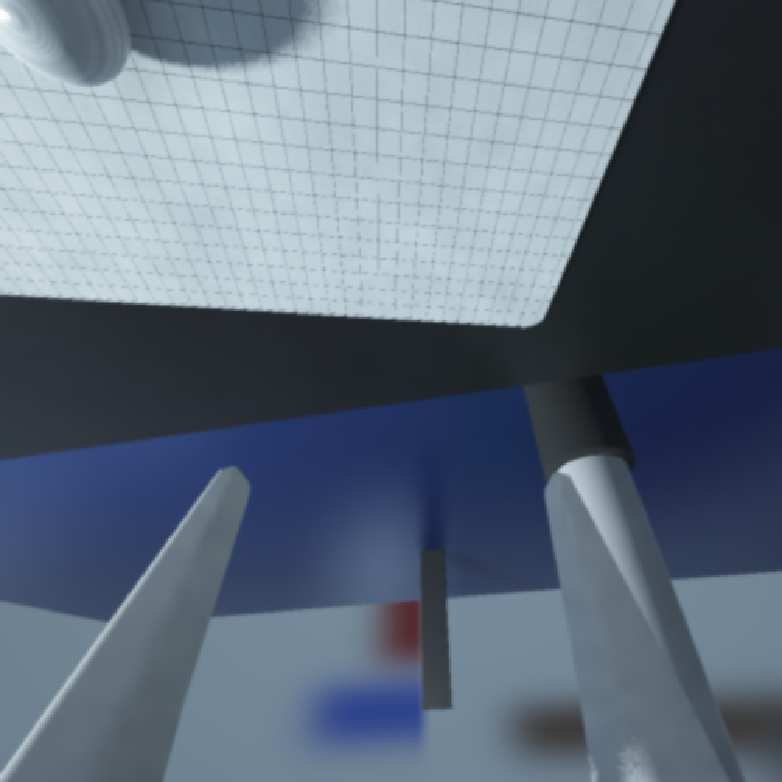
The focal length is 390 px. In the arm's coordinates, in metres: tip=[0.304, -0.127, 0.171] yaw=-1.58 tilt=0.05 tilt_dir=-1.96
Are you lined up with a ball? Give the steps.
Ball: at (64, 24)
Where the gripper would land: (403, 233)
Gap right in the image ≈ -0.099 m
Gap up in the image ≈ 0.085 m
Image right, in the arm's axes = (cos(yaw), sin(yaw)) = (cos(-1.58), sin(-1.58)) = (-0.009, -1.000)
Image up, in the arm's axes = (-sin(yaw), cos(yaw)) = (1.000, -0.009)
Move = gap right × image right + gap up × image up = -0.099 × (-0.009, -1.000) + 0.085 × (1.000, -0.009) = (0.086, 0.098) m
New position = tip + move = (0.304, -0.127) + (0.086, 0.098) = (0.390, -0.029) m
Distance to move = √(0.086² + 0.098²) = 0.130 m
Lined up (within 0.02 m)? 0.130 ≥ 0.02, so no
